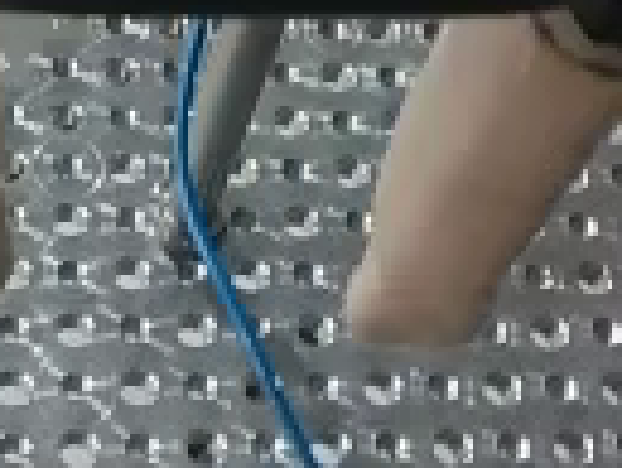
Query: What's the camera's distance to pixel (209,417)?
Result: 13.1 inches
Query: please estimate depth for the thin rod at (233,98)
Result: 11.6 inches
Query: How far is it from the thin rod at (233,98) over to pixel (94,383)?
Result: 3.0 inches
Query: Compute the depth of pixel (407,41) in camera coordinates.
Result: 15.4 inches
